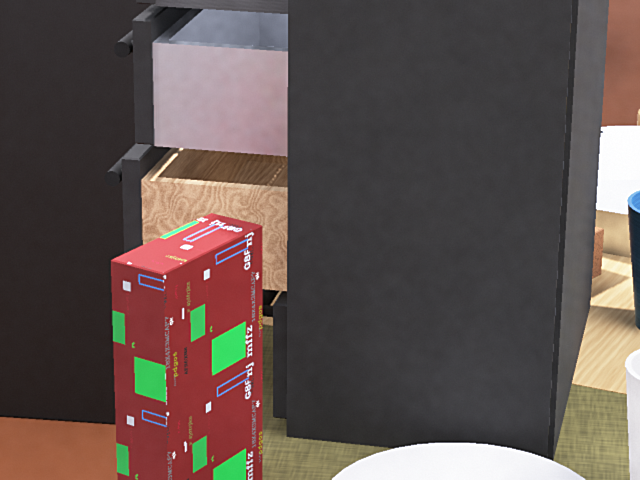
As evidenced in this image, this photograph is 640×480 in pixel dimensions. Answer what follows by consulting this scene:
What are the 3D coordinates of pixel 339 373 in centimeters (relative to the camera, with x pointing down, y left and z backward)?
(8.5, -1.2, -126.0)

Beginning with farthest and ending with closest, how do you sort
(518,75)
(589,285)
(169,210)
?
(589,285) → (169,210) → (518,75)

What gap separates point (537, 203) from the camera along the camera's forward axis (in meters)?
1.192

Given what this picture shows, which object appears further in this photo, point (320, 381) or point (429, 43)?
point (320, 381)

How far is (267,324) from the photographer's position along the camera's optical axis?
1457mm

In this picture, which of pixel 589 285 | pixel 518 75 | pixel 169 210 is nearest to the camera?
pixel 518 75

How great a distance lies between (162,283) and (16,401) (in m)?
1.687

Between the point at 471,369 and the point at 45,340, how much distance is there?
1.521 meters

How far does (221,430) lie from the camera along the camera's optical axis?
3.811ft

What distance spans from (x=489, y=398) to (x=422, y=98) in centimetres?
19.8

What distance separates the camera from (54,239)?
2.633m

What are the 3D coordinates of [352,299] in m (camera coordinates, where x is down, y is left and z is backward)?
(0.037, -0.020, -1.240)

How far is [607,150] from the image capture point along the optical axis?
1.762 meters

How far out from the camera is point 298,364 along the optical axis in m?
1.264

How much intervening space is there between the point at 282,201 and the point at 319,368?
4.33 inches

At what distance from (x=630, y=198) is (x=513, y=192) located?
0.879ft

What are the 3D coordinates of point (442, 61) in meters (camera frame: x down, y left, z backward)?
(-0.105, -0.072, -1.175)

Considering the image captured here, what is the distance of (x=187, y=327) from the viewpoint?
111.0 cm

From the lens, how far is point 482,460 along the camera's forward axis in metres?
1.231

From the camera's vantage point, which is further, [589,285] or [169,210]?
[589,285]

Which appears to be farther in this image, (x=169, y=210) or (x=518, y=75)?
(x=169, y=210)

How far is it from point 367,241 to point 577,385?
0.739 feet

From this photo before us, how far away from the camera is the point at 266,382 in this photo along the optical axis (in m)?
1.363
